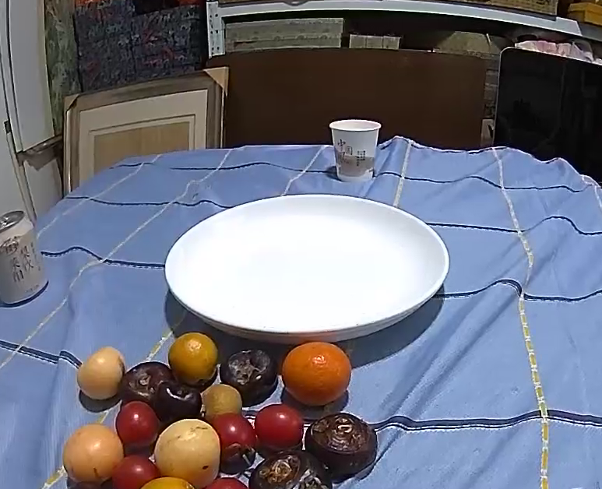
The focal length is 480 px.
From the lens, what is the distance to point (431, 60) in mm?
1404

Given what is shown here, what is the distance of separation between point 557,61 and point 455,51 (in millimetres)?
335

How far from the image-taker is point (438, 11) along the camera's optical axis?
1.354 meters

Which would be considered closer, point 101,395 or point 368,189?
point 101,395

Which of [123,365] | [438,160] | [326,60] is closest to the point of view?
[123,365]

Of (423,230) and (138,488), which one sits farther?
(423,230)

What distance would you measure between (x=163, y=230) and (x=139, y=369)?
0.951ft

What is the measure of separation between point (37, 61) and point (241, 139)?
87.2 cm

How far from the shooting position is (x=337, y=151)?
0.704m

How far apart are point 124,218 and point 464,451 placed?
0.547 meters

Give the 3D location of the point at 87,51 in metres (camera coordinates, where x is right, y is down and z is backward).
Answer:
(-0.854, -0.811, -1.686)

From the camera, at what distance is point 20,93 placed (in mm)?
1478

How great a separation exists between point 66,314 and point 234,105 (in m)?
1.255

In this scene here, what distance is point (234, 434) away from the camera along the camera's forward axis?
10.44 inches

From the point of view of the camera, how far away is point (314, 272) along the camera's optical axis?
46.1 centimetres

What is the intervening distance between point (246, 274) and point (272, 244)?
61mm

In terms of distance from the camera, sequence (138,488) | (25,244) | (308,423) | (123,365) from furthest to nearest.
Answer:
(25,244)
(123,365)
(308,423)
(138,488)

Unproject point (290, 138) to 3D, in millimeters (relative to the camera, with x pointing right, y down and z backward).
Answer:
(-39, -352, -1571)

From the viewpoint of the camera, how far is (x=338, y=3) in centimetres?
141.0

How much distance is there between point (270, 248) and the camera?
1.667 ft

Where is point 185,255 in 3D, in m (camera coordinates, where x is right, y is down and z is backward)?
(-0.112, 0.008, -0.460)

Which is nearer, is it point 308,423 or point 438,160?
point 308,423

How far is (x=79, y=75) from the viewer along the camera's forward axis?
1735mm
